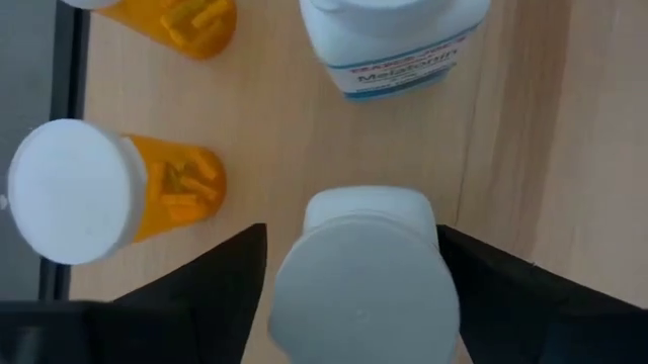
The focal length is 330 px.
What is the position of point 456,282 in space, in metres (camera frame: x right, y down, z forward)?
(0.036, 0.027, 0.091)

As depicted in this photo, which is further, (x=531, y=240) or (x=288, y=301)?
(x=531, y=240)

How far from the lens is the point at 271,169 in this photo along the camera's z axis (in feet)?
0.515

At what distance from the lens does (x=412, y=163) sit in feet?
0.479

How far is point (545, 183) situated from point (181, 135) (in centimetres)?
19.3

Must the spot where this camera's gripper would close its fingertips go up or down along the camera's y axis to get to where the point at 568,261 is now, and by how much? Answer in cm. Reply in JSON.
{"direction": "down", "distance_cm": 2.2}

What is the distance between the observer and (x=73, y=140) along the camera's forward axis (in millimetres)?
96

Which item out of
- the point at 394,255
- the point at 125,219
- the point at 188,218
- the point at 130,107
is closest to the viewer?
the point at 394,255

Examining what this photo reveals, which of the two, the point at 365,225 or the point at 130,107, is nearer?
the point at 365,225

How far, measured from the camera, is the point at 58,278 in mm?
182

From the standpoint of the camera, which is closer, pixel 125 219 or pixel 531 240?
pixel 125 219

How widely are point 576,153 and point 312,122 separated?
142mm

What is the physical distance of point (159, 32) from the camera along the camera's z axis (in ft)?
0.424

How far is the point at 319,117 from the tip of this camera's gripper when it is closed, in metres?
0.067

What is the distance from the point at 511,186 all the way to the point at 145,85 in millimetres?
202

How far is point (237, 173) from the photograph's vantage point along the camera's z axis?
160mm

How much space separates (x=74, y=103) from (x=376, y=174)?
0.167 meters

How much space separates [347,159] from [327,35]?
0.079 meters

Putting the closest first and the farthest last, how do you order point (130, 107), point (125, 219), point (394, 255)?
point (394, 255), point (125, 219), point (130, 107)

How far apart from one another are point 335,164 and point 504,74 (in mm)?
109

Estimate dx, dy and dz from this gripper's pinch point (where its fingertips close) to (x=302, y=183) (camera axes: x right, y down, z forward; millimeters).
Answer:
(-21, -20, 45)

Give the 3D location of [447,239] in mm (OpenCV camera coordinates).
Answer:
(36, 16, 97)

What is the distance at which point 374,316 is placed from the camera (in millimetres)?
70

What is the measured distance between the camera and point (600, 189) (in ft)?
0.563

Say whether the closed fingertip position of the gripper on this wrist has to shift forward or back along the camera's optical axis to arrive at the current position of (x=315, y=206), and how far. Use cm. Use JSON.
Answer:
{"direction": "back", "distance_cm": 1.7}

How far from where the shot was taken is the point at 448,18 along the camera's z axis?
80 mm

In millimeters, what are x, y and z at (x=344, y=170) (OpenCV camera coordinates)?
(9, -7, 151)
